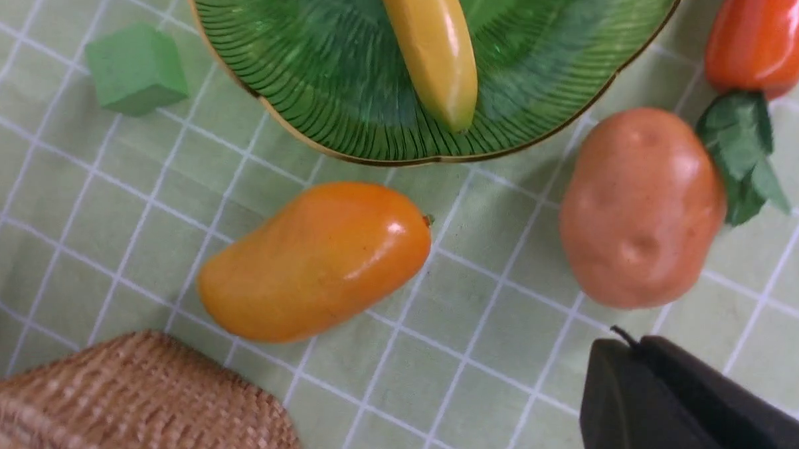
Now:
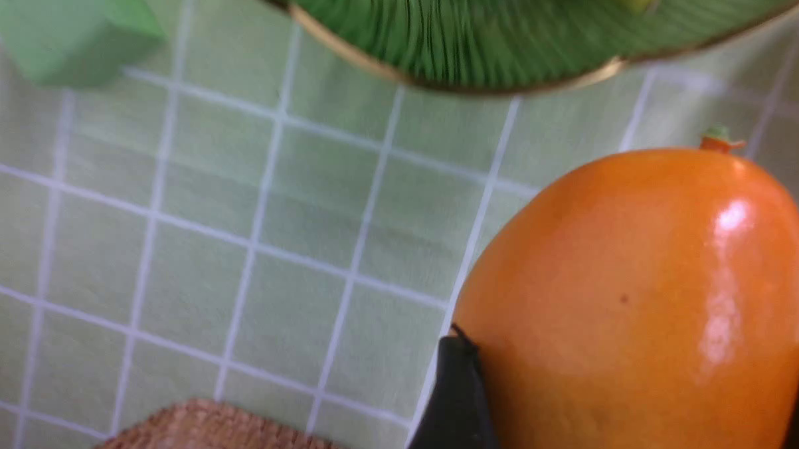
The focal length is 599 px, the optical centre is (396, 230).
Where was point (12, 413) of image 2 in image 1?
[20, 323]
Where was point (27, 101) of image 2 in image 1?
[89, 115]
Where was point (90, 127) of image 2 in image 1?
[126, 139]
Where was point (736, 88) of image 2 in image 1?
[518, 189]
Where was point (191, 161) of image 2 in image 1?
[185, 172]
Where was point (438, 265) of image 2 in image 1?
hidden
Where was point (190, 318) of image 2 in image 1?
[159, 274]
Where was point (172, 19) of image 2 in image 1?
[194, 84]
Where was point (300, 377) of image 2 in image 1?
[223, 327]
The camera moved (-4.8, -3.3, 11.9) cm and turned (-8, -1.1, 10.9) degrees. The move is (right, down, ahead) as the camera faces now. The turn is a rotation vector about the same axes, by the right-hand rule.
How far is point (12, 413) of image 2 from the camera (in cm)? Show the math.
In image 1: (20, 323)
Lens distortion: small
With the camera's turn undone = (20, 323) rotated by (8, 1.1, -10.9) degrees = (59, 304)
Parallax in y = 304 − 413 = -109 px
Pixels from centre = 304 − 230 = 74 px
Depth = (focal length × move down − pixels from centre × move ahead) ÷ parallax = (599 × (-3.3) − 74 × 11.9) ÷ (-109) = (-1976.7 − 880.6) ÷ (-109) = -2857.3 ÷ (-109) = 26.2 cm
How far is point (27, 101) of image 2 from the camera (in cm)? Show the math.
In image 1: (89, 115)
Lens distortion: small
With the camera's turn undone = (89, 115) rotated by (8, 1.1, -10.9) degrees = (70, 89)
Parallax in x = 70 − 27 = 43 px
Pixels from centre = 70 − 396 = -326 px
Depth = (focal length × move right − pixels from centre × move ahead) ÷ parallax = (599 × (-4.8) − (-326) × 11.9) ÷ 43 = (-2875.2 − (-3879.4)) ÷ 43 = 1004.2 ÷ 43 = 23.4 cm
